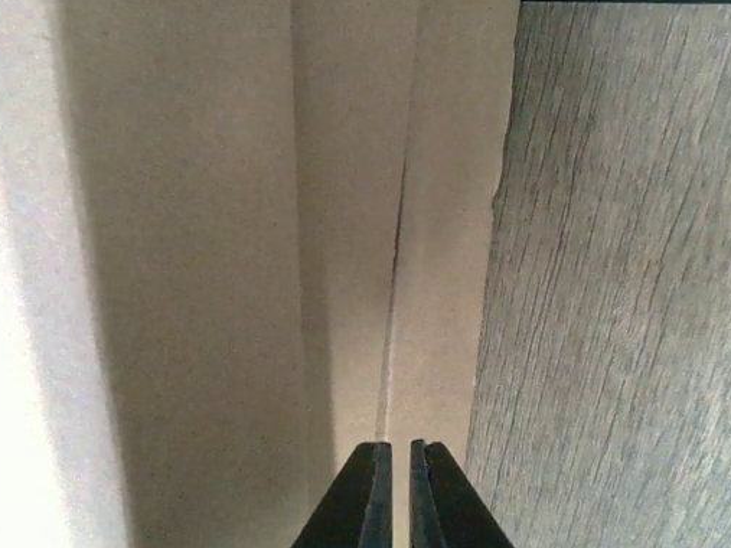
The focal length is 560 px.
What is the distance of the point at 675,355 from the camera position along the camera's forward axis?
11.9 centimetres

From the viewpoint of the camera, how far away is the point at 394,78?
10.2 cm

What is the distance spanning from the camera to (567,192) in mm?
126

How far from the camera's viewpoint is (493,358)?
14.9 cm

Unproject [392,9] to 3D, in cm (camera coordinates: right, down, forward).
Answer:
(0.5, -4.5, 9.6)

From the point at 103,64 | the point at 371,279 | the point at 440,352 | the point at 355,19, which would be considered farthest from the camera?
the point at 440,352

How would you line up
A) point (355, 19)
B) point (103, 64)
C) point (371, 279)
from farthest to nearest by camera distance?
1. point (371, 279)
2. point (355, 19)
3. point (103, 64)

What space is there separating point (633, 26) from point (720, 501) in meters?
0.103

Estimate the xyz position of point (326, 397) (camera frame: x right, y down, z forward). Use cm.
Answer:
(-0.8, 2.6, 11.9)

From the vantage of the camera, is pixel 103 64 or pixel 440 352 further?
pixel 440 352

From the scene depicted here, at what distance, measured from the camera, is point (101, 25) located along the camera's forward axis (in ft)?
0.209

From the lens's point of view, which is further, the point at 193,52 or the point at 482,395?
the point at 482,395

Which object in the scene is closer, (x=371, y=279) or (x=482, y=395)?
(x=371, y=279)

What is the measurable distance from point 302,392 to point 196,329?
3.0 cm

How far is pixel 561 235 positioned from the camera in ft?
0.423

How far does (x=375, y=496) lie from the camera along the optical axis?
2.89 inches

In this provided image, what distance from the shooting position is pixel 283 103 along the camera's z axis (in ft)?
0.277

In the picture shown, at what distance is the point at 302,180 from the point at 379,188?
0.062ft

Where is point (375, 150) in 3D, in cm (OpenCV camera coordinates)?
(0.2, -2.3, 10.4)

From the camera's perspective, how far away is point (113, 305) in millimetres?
78

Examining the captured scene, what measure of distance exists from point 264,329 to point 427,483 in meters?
0.039

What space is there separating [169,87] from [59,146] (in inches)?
0.58

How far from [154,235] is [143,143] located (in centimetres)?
1.3
